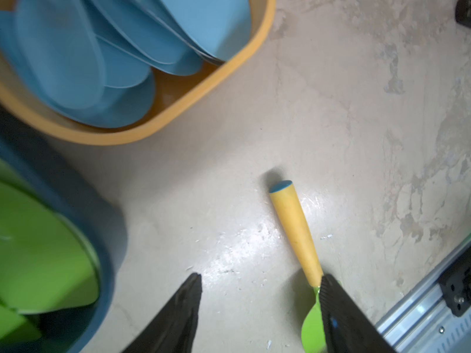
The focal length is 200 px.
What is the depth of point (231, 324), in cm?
20.3
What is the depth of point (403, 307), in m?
0.275
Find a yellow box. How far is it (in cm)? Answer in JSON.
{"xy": [32, 109], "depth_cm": 9.3}
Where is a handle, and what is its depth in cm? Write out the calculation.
Pixel: (283, 195)
Edges: (288, 238), (309, 230)
Size in the image = sqrt((309 - 288)^2 + (238 - 230)^2) = 22 px
Real size ≈ 2.2 cm
Distance = focal length * real size / size in the image = 200 * 2.2 / 22 = 20.0 cm
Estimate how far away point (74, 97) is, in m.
0.112
